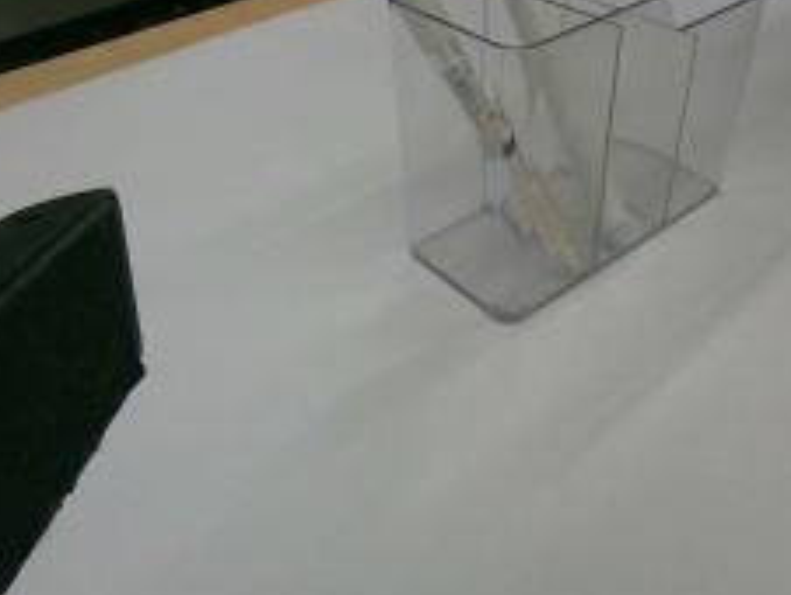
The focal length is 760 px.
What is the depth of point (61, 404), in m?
0.07
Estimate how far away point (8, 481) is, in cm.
6.5
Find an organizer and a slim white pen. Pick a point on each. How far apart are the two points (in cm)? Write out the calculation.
Organizer: pixel (617, 96), depth ≈ 23.5 cm
Slim white pen: pixel (533, 15), depth ≈ 24.6 cm
Gap in the image plane ≈ 3.8 cm
Depth gap = 24.6 - 23.5 = 1.1 cm
Total distance = √(gap in the image plane² + depth gap²) = √(3.8² + 1.1²) = 4.0 cm
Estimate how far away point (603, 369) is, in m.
0.24
